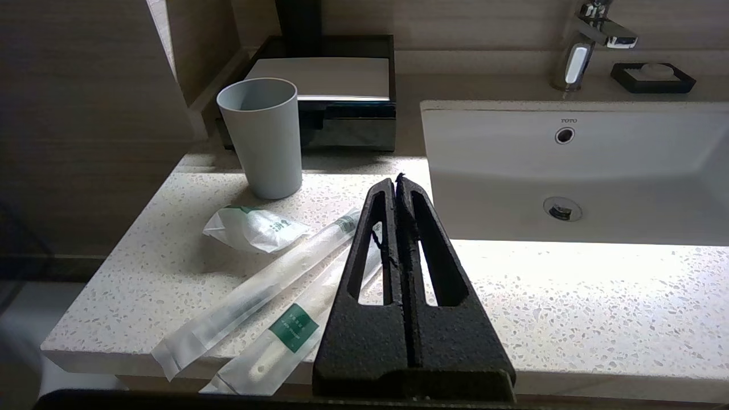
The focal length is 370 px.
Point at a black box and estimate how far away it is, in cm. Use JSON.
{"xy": [336, 91], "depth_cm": 45.6}
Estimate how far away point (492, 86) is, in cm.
61.3
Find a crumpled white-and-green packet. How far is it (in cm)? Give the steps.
Position in the image: (256, 227)
Edge pixels: (254, 252), (261, 210)
Span in the image = √((261 - 254)² + (252 - 210)²) = 43 px
Physical span ≈ 3.9 cm
Distance from the camera = focal length × physical span / span in the image = 370 × 3.9 / 43 = 33.6 cm
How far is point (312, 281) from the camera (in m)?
0.326
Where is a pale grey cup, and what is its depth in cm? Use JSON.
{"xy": [263, 136], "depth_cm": 35.0}
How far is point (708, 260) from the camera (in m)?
0.331
